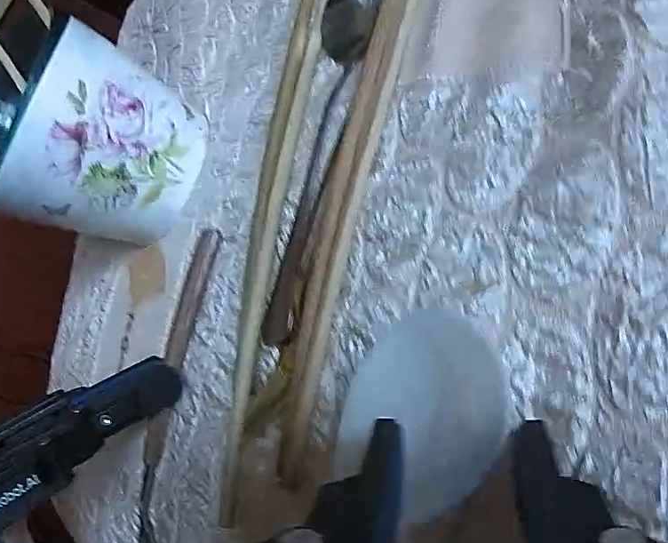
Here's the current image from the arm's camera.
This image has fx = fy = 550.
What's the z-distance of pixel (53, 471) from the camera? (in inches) About 7.0 in
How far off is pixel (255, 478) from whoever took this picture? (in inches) About 7.3 in
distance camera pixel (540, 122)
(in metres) About 0.141 m
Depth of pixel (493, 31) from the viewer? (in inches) About 6.5 in
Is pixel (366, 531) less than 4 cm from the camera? No
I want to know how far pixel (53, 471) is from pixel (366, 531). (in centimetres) About 15.1 cm
